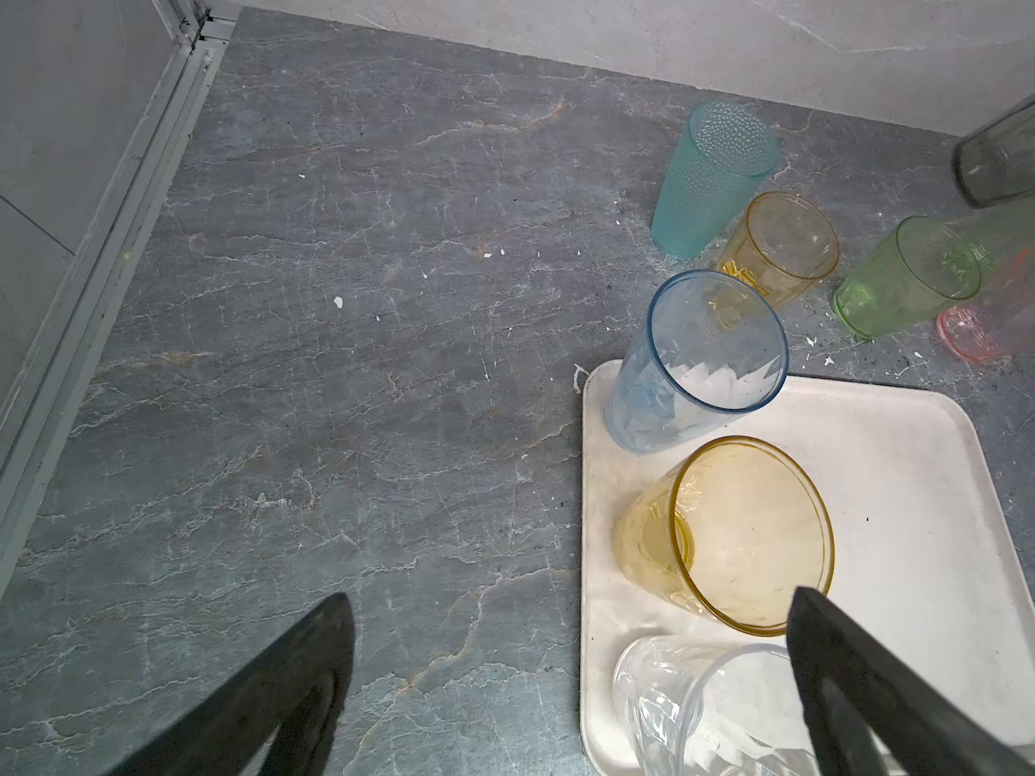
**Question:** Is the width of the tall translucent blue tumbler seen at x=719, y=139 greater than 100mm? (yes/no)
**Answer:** No

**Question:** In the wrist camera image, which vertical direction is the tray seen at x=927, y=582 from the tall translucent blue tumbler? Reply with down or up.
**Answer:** Down

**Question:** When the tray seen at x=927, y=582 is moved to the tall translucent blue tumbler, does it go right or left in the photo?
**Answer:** Left

